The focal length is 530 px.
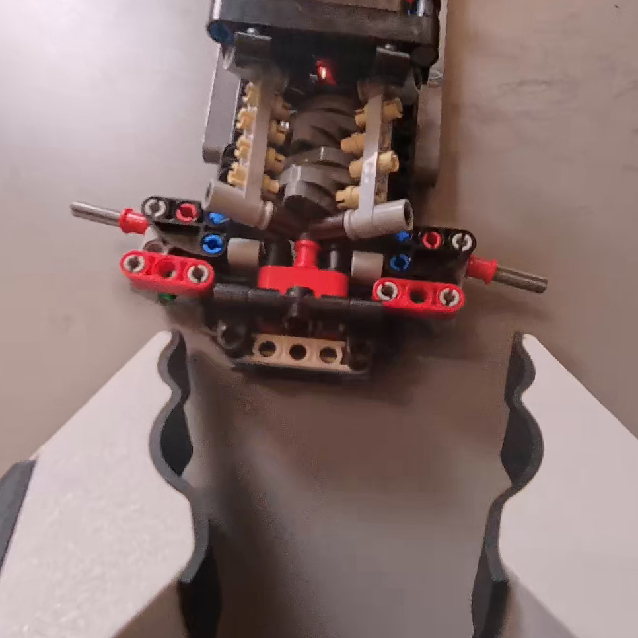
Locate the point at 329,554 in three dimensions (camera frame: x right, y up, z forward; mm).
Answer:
(3, -66, 141)

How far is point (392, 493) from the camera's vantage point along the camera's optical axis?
14.6 centimetres

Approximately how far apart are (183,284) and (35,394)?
0.060 meters

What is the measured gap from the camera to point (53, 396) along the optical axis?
0.156m

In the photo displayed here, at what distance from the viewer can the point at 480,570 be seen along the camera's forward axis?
0.076m

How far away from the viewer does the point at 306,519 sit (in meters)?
0.144

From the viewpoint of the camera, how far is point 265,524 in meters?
0.144

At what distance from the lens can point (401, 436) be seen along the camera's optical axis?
15.2 centimetres

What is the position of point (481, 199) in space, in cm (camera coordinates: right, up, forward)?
(5.4, 3.7, 17.8)

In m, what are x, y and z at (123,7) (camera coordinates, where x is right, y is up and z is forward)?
(-0.066, 0.104, 0.201)

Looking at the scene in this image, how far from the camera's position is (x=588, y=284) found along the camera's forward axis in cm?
16.8

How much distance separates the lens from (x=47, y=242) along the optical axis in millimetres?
172

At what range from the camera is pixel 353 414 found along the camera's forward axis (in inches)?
6.06
